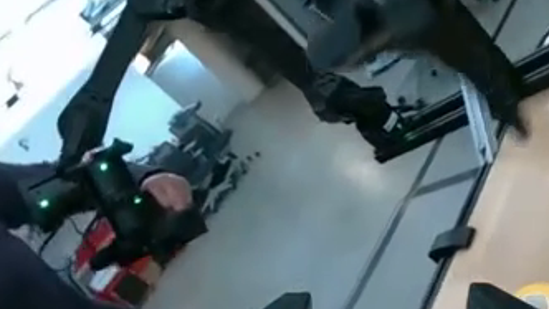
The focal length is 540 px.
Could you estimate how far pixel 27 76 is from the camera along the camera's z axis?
4537 mm

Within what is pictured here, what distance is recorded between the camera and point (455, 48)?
0.804 feet

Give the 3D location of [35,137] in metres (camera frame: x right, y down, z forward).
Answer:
(-1.885, -0.114, 4.500)

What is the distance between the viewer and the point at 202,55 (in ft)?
16.126

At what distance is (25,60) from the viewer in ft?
14.852

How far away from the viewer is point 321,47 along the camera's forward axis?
271 mm

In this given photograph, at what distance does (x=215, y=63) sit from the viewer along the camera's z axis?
193.96 inches

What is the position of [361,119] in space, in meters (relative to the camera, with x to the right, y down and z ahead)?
(0.140, -0.054, 0.849)

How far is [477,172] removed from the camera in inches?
24.49

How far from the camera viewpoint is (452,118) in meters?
0.746

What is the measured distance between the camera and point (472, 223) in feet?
1.799

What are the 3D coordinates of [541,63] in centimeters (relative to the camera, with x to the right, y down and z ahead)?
(33.2, -11.4, 64.0)
